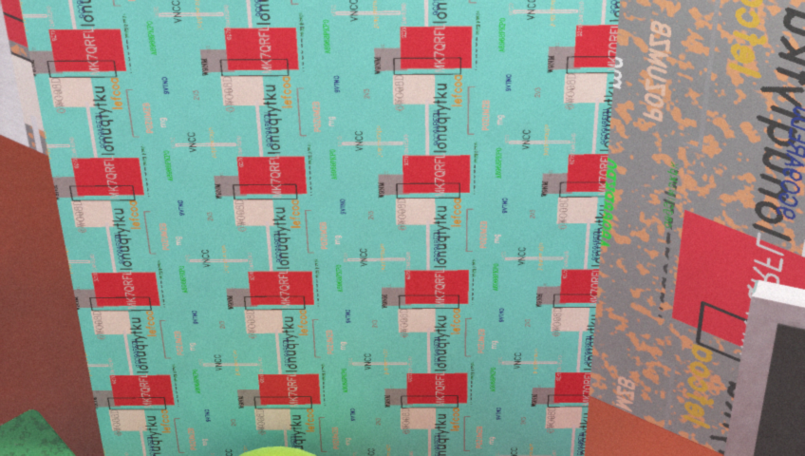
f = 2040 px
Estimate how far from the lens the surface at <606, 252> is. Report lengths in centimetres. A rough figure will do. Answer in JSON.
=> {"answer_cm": 101}
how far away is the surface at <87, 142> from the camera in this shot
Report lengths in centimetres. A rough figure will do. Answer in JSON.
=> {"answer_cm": 67}
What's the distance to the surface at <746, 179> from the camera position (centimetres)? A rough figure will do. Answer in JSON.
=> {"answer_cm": 93}
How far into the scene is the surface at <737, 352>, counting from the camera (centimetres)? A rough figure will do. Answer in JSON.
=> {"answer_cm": 101}
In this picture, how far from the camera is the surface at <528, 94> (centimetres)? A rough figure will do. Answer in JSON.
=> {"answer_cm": 66}
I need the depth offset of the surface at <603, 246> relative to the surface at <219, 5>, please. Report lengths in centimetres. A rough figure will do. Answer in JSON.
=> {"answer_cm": 38}
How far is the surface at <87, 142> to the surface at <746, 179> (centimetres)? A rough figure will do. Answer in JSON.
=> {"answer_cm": 37}
